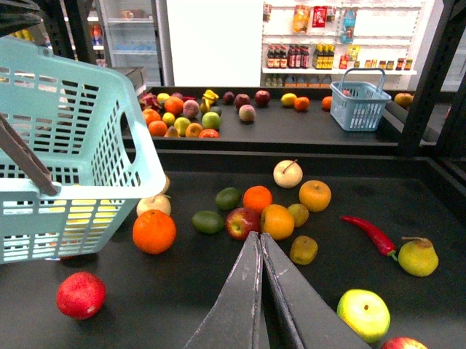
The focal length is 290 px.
**Scanning the photo from the right edge inward, does the orange near column 154, row 232 show up later than the red pomegranate-like fruit near column 79, row 295?**
no

**A tool is carried from the red apple straight over to the pear. Does it head right or left in the picture?**
right

**Putting the red chili near column 371, row 233 and the red pomegranate-like fruit near column 79, row 295 in a lunchbox without changing their sideways order in the image, on which side does the red chili near column 371, row 233 end up: left or right?**
right

**If a strip of tape covers one side edge of the picture far enough to hide the red apple but not the red chili near column 371, row 233, which edge is it on: left or right?**
left

**Tap the pear on its side farthest from the orange near column 154, row 232. Does it scoot right or left as the camera sees it?**
left

